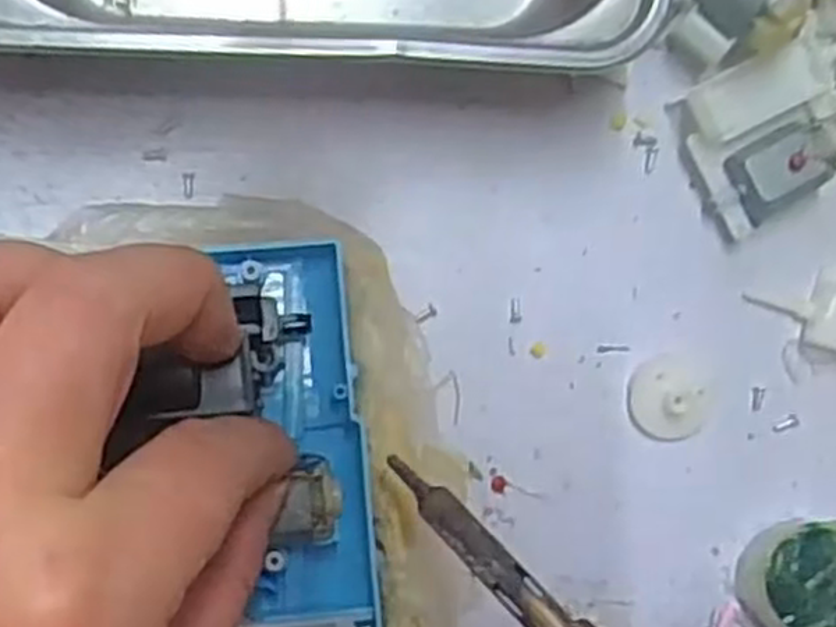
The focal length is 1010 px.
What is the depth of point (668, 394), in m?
0.280
